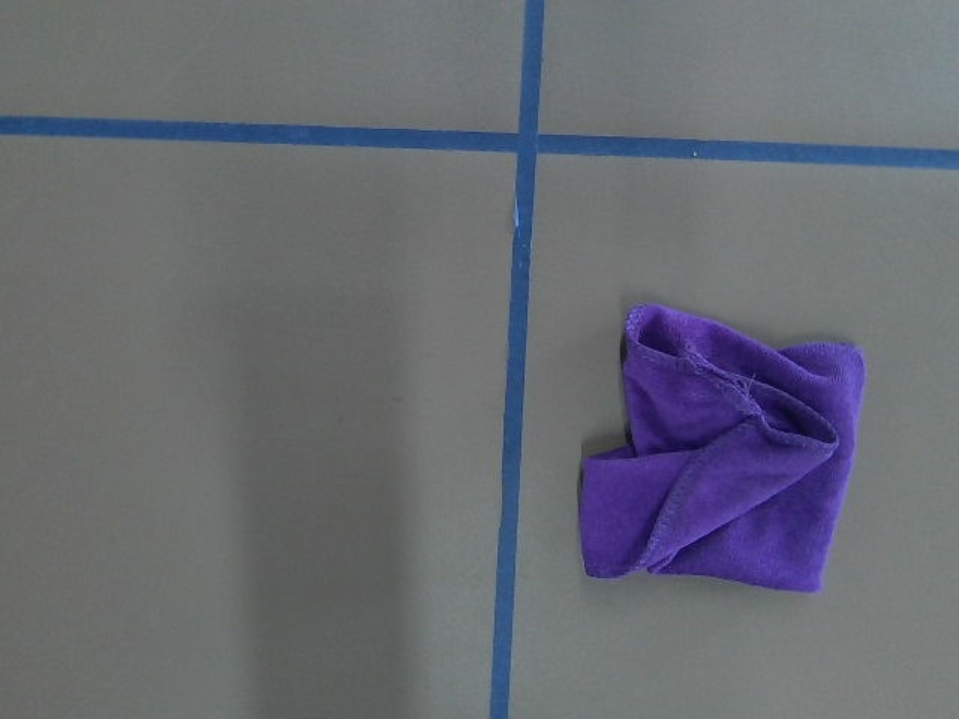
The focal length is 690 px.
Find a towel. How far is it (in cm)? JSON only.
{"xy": [724, 487], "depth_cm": 33.4}
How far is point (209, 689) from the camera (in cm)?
38.0
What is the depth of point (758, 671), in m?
0.37
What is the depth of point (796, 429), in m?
0.34
